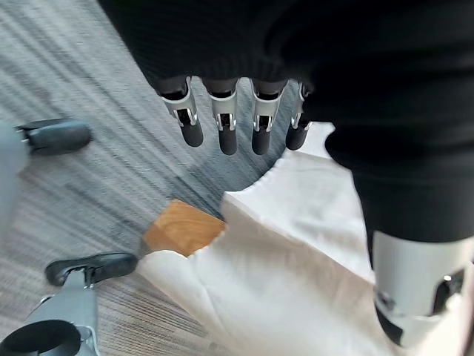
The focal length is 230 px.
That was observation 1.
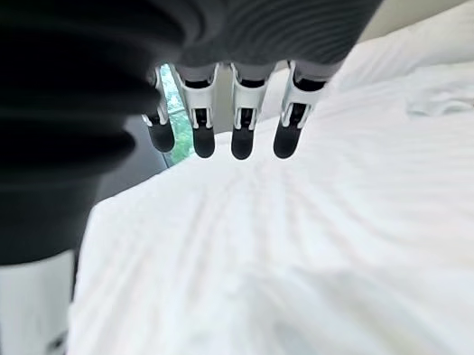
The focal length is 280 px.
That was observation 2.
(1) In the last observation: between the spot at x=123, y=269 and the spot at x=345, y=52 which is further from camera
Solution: The spot at x=123, y=269.
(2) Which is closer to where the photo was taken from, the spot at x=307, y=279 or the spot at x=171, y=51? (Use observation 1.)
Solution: The spot at x=171, y=51.
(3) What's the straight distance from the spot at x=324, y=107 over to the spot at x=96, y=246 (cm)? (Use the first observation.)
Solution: 62.0 cm.
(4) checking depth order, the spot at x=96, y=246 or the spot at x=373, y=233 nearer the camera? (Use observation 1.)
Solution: The spot at x=373, y=233.
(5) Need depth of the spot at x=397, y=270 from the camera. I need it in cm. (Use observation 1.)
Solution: 6.8 cm.
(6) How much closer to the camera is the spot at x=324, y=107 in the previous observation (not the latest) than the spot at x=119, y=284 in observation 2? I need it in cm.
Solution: 31.0 cm.
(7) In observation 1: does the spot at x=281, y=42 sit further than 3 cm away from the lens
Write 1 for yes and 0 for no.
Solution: 1
